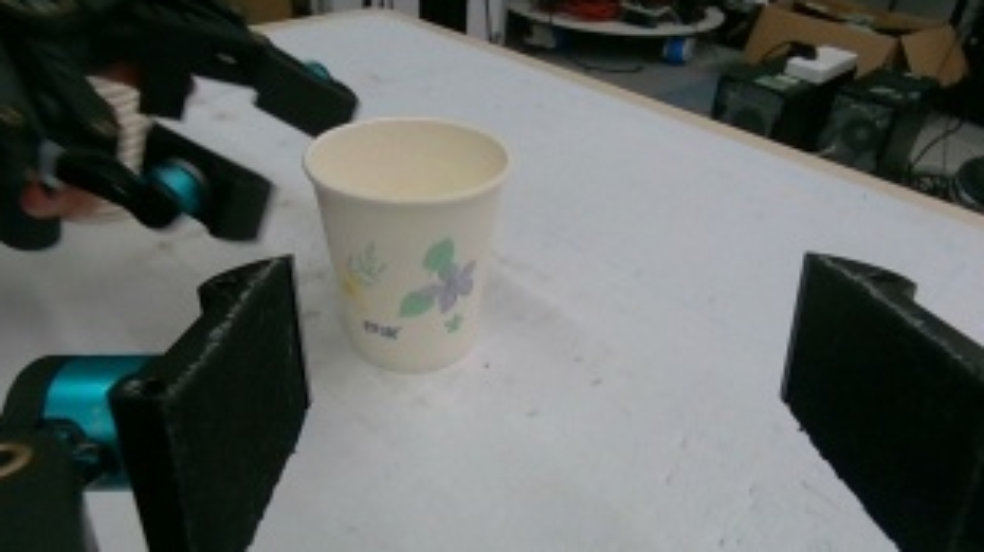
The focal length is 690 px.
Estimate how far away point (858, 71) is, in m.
2.194
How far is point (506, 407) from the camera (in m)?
0.264
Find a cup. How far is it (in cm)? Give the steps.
Pixel: (404, 172)
Edges: (407, 118), (407, 369)
Span in the image = 369 - 118 = 251 px
Real span ≈ 10.0 cm
Depth = focal length * real span / span in the image = 690 * 10.0 / 251 = 27.5 cm
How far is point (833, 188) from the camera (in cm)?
43.3
